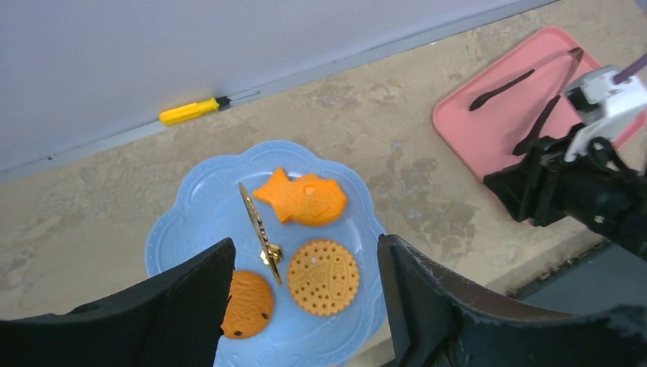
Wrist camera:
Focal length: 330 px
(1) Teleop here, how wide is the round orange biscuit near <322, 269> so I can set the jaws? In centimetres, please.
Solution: Approx. 4.6 centimetres
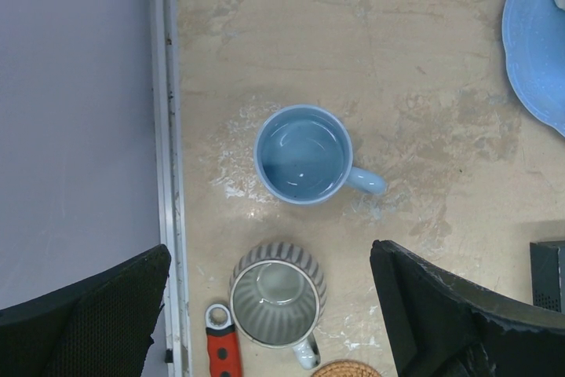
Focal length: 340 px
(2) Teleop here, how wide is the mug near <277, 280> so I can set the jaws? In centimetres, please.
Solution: Approx. 8.9 centimetres
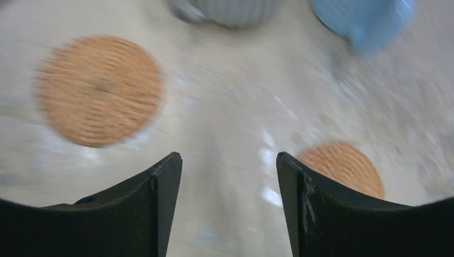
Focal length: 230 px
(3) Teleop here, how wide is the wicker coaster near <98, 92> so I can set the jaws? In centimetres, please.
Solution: Approx. 10.5 centimetres
